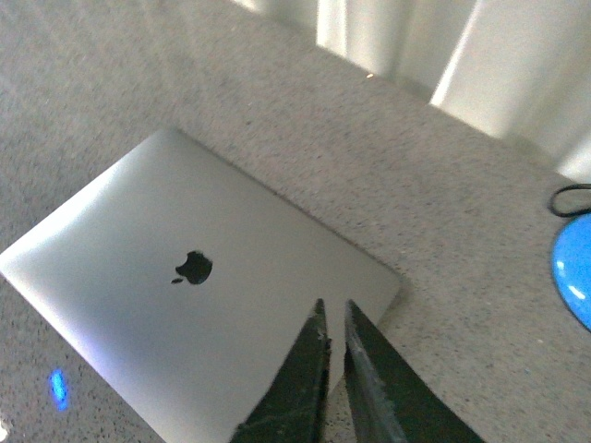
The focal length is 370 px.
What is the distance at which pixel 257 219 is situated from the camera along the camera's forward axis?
1.171ft

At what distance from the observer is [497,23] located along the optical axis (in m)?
0.323

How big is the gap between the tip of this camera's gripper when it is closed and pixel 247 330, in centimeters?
22.1

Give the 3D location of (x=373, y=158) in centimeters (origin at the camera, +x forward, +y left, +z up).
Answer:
(40.0, -8.4, 7.4)

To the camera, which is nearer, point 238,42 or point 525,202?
point 525,202

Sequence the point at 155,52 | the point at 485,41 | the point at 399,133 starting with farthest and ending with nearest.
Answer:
the point at 155,52
the point at 399,133
the point at 485,41

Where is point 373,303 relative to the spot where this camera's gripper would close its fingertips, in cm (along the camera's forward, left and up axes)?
(21.2, -5.8, -4.3)

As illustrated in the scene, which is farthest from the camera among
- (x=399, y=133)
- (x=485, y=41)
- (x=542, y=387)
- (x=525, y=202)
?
(x=399, y=133)

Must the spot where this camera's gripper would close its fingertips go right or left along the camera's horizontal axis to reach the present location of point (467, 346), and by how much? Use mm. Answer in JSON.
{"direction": "right", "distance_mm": 137}

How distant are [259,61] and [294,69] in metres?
0.049

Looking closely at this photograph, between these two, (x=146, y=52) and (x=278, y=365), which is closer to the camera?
(x=278, y=365)

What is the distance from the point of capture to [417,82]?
45.4 centimetres

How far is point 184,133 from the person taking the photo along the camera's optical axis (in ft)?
1.364

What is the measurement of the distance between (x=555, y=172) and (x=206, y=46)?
453 millimetres

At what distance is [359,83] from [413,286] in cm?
26.3

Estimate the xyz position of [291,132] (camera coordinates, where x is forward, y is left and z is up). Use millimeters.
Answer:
(419, 5, 107)

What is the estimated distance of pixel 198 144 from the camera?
1.331 feet

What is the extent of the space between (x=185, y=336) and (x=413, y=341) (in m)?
0.191

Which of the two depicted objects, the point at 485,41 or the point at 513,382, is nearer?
the point at 513,382

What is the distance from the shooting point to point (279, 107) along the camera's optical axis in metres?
0.438

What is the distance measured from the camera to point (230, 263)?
0.335 metres

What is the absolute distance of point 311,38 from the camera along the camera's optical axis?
498mm

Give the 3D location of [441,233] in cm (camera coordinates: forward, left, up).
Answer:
(35.7, -14.2, -0.8)

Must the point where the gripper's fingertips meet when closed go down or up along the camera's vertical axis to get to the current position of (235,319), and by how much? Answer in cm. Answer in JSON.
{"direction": "down", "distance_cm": 5.7}

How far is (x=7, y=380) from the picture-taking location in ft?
0.975

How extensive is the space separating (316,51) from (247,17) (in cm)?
12.2

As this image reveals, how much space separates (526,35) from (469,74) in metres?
0.064
